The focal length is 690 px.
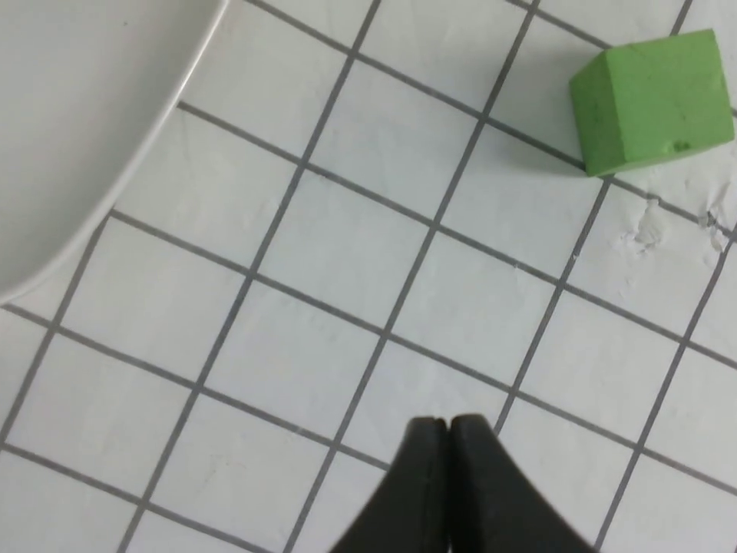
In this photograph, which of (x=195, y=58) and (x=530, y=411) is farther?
(x=530, y=411)

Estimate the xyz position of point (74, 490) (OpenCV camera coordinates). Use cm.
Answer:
(-9.3, 6.8, 22.9)

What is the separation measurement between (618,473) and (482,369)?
60 millimetres

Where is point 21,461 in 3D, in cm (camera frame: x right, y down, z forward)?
(-11.0, 5.9, 22.9)

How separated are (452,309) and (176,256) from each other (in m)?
0.093

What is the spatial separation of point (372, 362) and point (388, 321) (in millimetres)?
15

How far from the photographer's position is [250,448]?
232mm

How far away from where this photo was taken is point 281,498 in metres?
0.231

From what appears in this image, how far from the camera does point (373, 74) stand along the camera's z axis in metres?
0.237

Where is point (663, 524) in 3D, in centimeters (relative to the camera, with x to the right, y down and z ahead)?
(10.3, 8.7, 23.6)

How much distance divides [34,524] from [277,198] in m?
0.130

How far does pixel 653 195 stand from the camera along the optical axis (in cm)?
23.9

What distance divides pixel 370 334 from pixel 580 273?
7.6cm

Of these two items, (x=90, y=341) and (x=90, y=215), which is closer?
(x=90, y=215)

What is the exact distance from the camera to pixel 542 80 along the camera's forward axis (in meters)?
0.239

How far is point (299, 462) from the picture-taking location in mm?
232

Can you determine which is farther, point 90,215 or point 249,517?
point 249,517

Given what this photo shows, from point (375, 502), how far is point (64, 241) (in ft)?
0.510

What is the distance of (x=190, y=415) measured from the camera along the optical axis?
0.231m

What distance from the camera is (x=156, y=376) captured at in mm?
231

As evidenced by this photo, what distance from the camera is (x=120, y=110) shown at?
0.746ft
